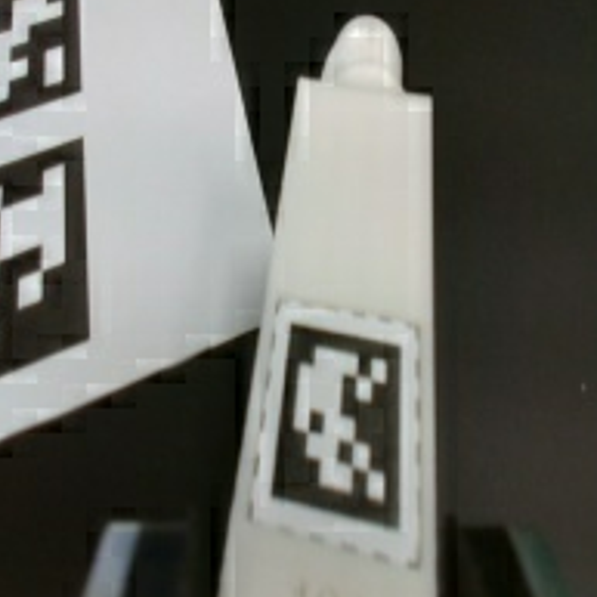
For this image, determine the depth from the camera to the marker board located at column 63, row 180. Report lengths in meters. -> 0.145 meters
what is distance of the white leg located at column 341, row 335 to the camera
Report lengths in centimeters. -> 8.6 centimeters
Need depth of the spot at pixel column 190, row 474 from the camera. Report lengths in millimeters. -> 109 millimeters
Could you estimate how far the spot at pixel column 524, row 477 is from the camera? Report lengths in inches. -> 4.3 inches
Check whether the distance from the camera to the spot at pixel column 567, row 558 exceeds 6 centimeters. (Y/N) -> Y
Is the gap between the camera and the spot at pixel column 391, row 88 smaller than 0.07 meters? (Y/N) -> N
